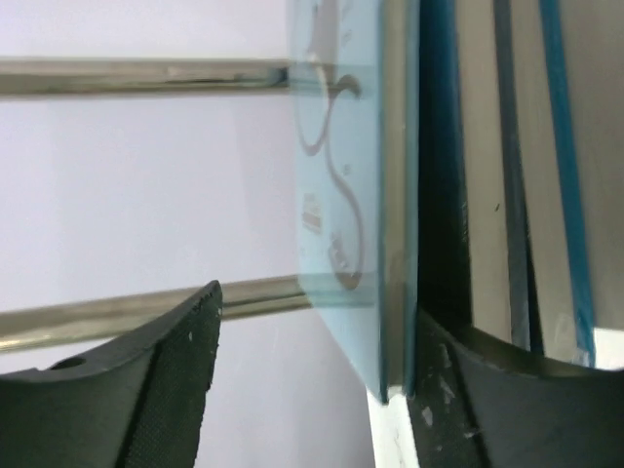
With respect to the gripper tips, the lateral displacement of the legs seen at column 128, row 74 is 11.7 cm left.
Projected onto the approach axis, the distance from the fingertips to the legs seen at column 128, row 74 comes to 16.1 cm.
